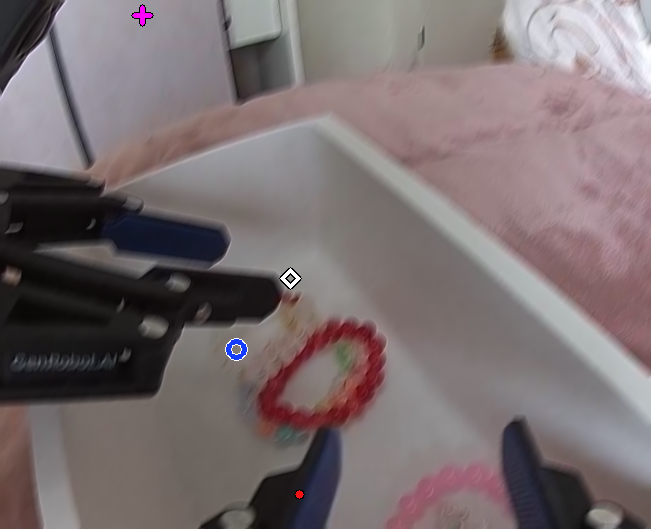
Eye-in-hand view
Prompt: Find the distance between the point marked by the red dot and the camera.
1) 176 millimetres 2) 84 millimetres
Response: 2

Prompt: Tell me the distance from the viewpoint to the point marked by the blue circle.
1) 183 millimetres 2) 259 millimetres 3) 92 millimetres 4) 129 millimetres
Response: 2

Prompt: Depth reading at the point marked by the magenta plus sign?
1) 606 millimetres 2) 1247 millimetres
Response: 2

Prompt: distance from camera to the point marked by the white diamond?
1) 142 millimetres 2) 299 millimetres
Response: 2

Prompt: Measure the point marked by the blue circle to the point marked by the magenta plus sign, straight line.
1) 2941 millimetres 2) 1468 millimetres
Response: 2

